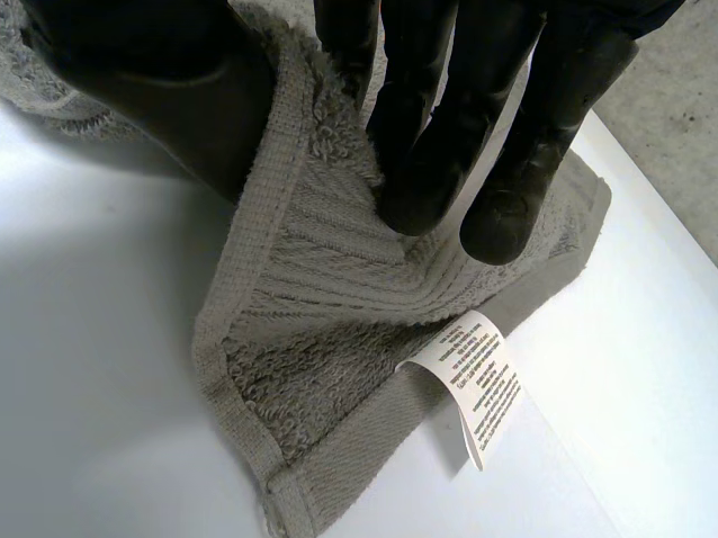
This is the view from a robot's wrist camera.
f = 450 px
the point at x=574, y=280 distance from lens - 26.9 centimeters
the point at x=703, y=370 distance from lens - 32.3 centimeters
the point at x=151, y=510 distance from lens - 9.7 centimeters
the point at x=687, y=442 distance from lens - 24.9 centimeters
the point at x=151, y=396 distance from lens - 10.6 centimeters
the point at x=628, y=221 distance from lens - 42.2 centimeters
